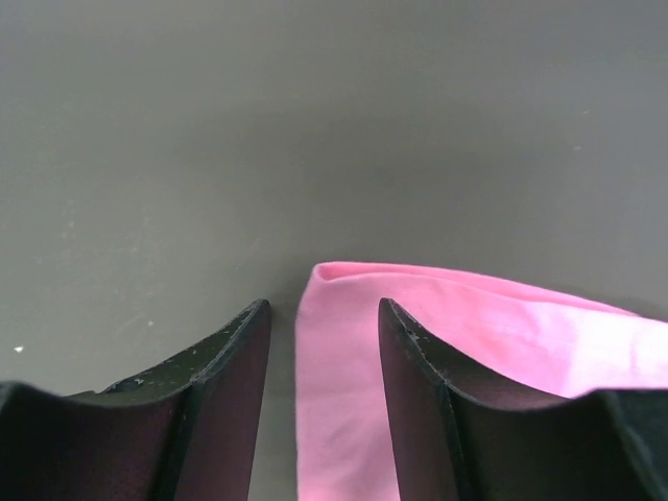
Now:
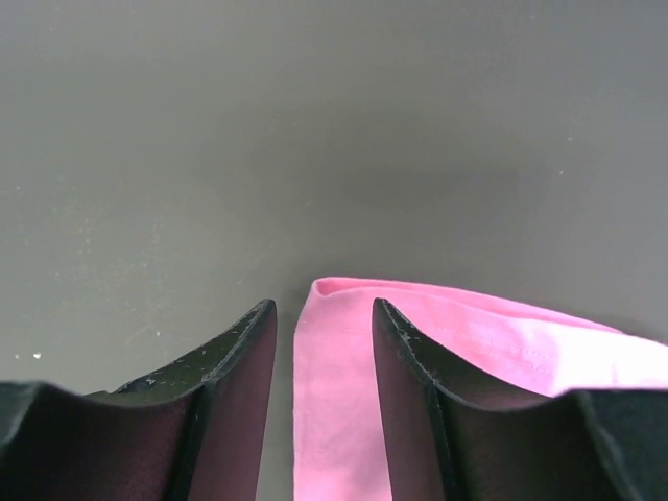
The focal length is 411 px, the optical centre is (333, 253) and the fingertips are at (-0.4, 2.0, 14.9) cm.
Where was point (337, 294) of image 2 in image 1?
[340, 280]
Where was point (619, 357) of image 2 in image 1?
[638, 342]
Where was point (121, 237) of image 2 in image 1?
[108, 220]
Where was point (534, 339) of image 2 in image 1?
[550, 324]
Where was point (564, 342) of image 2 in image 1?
[581, 327]
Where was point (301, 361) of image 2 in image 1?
[302, 351]
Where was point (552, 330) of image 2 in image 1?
[569, 314]
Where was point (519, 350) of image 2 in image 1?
[533, 335]
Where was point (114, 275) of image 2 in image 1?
[101, 260]
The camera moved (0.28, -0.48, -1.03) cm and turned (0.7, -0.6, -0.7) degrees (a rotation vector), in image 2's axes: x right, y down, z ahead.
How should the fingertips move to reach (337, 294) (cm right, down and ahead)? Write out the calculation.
In image 1: (340, 280)
Lens distortion: small
With the camera's turn undone = (340, 280) rotated by (-0.7, 0.6, 0.7) degrees = (344, 285)
Parallax in y = 285 − 294 = -9 px, too small to triangulate
Depth ≈ 16.2 cm
Right of the camera = (x − centre x) × depth ÷ focal length = (337 − 333) × 16.2 ÷ 411 = 0.2 cm
Down from the camera = (y − centre y) × depth ÷ focal length = (294 − 253) × 16.2 ÷ 411 = 1.6 cm
Offset = (right, down, depth) − fingertips = (0.2, 1.6, 16.2) − (-0.4, 2.0, 14.9) = (0.6, -0.4, 1.3) cm
Between the fingers? maybe
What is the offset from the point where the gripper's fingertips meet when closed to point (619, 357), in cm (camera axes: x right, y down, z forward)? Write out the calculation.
In image 1: (638, 342)
Lens distortion: small
With the camera's turn undone = (638, 342) rotated by (-0.7, 0.6, 0.7) degrees = (644, 352)
Parallax in x = 644 − 619 = 25 px
Pixels from centre = 644 − 333 = 311 px
Depth = (focal length × move right − pixels from centre × move ahead) ÷ parallax = (411 × 0.28 − 311 × (-1.03)) ÷ 25 = (115.08 − (-320.33)) ÷ 25 = 435.41 ÷ 25 = 17.4 cm
Right of the camera ≈ 12.3 cm
Down from the camera ≈ 4.5 cm
Offset = (right, down, depth) − fingertips = (12.3, 4.5, 17.4) − (-0.4, 2.0, 14.9) = (12.7, 2.5, 2.5) cm
Between the fingers? no
